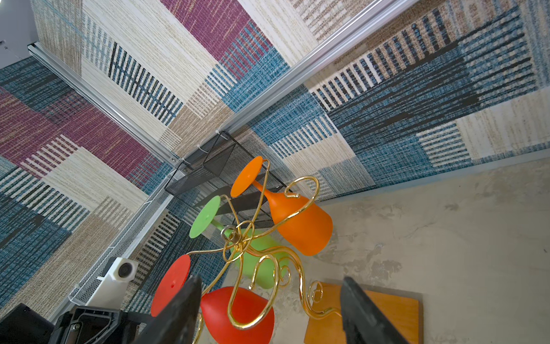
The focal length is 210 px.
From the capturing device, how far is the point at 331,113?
52.1 centimetres

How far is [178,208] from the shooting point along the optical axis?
2.849 ft

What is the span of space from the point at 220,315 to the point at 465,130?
557 mm

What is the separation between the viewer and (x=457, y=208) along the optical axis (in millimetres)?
436

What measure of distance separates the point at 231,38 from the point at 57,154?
65.7 centimetres

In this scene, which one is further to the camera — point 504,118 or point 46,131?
point 46,131

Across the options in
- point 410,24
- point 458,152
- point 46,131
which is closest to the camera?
point 410,24

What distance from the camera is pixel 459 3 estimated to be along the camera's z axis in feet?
1.060

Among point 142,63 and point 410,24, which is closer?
point 410,24

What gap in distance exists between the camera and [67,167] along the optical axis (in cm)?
66.3

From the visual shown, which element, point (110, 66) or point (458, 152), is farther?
point (110, 66)

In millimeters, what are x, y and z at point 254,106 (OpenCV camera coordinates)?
(-48, -141, 492)

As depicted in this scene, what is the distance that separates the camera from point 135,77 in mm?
623

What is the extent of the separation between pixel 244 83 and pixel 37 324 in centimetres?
53.1

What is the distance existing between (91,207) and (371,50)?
880mm

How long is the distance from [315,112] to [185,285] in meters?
0.505

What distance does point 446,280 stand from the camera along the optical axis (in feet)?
1.242

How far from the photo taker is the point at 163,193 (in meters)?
0.764

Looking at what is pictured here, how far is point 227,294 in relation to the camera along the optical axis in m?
0.331

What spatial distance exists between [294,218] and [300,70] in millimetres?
248

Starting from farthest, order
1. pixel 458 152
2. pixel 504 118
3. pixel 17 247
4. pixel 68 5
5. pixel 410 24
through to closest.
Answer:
pixel 17 247 > pixel 68 5 > pixel 458 152 > pixel 504 118 > pixel 410 24

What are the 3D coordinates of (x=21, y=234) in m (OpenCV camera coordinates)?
(-0.685, 0.156, 0.567)

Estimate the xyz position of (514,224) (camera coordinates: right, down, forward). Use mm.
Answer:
(395, 80, 364)
